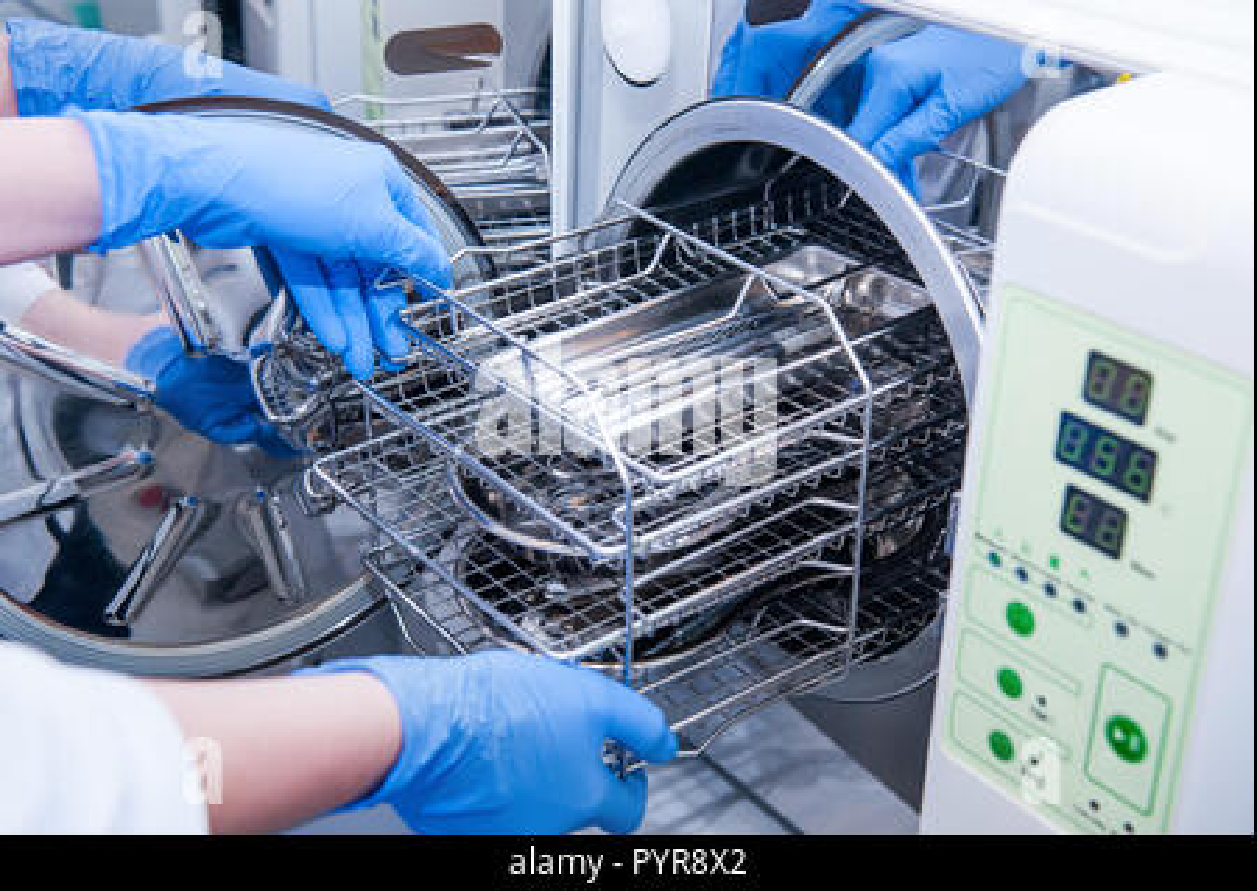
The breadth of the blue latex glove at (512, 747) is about 3.4 in.
